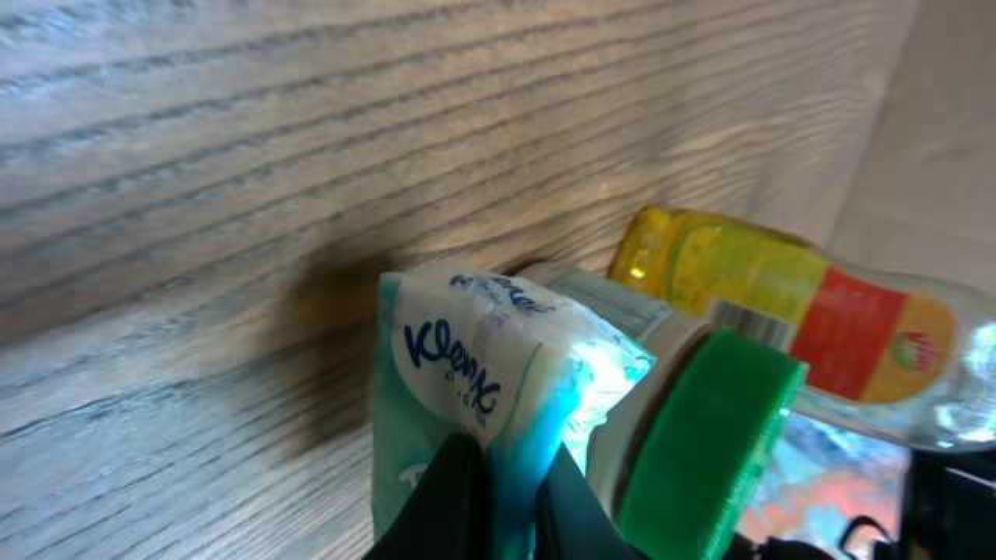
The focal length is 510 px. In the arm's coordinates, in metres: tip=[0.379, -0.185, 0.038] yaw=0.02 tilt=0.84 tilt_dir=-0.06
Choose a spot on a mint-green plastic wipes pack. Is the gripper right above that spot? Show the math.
Mint-green plastic wipes pack: pixel (506, 366)
Going straight down, the gripper lands at: (346, 349)
Error right in the image ~ -0.001 m
Error up in the image ~ 0.025 m (measured parallel to the ground, though from here the point appears below the landing spot)
Image right, in the arm's axes = (cos(yaw), sin(yaw)) = (cos(0.02), sin(0.02)) = (1.000, 0.020)
Image up, in the arm's axes = (-sin(yaw), cos(yaw)) = (-0.020, 1.000)
Move = error right * image right + error up * image up = -0.001 * (1.000, 0.020) + 0.025 * (-0.020, 1.000) = (-0.002, 0.025) m
Target = tip + move = (0.379, -0.185) + (-0.002, 0.025) = (0.377, -0.160) m
Length of the move = sqrt((-0.002)**2 + 0.025**2) = 0.025 m
Lined up (within 0.02 m)? 0.025 >= 0.02, so no
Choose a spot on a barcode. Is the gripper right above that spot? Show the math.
Barcode: pixel (727, 311)
Going straight down, the gripper lands at: (346, 349)
Error right in the image ~ 0.132 m
Error up in the image ~ -0.030 m (measured parallel to the ground, though from here the point appears above the landing spot)
Image right, in the arm's axes = (cos(yaw), sin(yaw)) = (cos(0.02), sin(0.02)) = (1.000, 0.020)
Image up, in the arm's axes = (-sin(yaw), cos(yaw)) = (-0.020, 1.000)
Move = error right * image right + error up * image up = 0.132 * (1.000, 0.020) + (-0.030) * (-0.020, 1.000) = (0.133, -0.027) m
Target = tip + move = (0.379, -0.185) + (0.133, -0.027) = (0.512, -0.212) m
Length of the move = sqrt(0.133**2 + (-0.027)**2) = 0.136 m
Lined up (within 0.02 m)? 0.136 >= 0.02, so no
